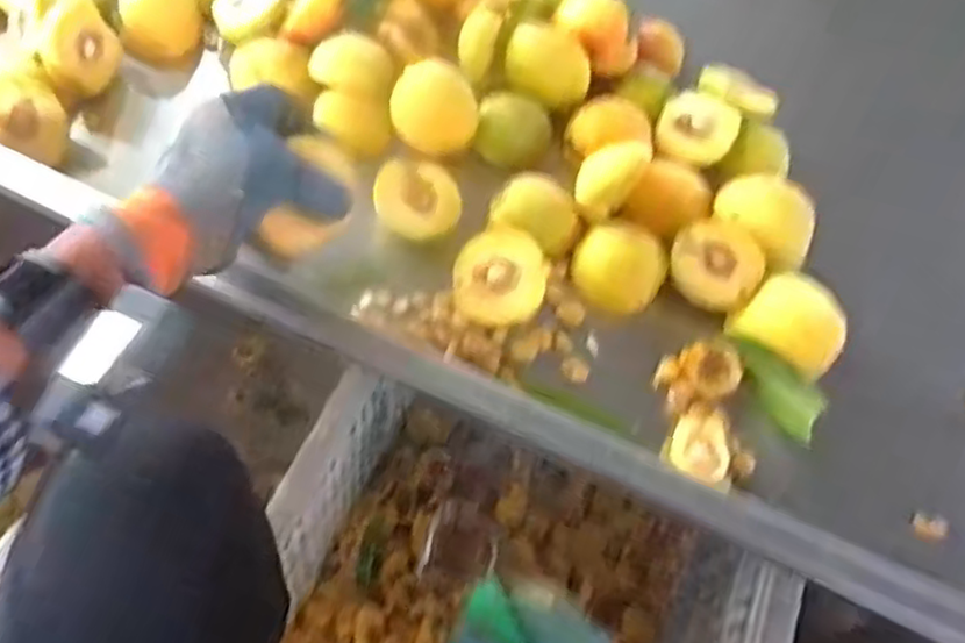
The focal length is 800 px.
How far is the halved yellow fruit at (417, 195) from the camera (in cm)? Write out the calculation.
Edge pixels: (372, 201), (463, 201)
True size: about 6.2 cm
Size in pixels = 463 - 372 = 91 px
Distance from the camera = focal length * true size / size in pixels = 800 * 6.2 / 91 = 54.5 cm
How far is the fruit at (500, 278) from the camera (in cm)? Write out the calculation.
Edge pixels: (500, 228), (500, 328)
True size: about 6.4 cm
Size in pixels = 328 - 228 = 100 px
Distance from the camera = focal length * true size / size in pixels = 800 * 6.4 / 100 = 51.2 cm
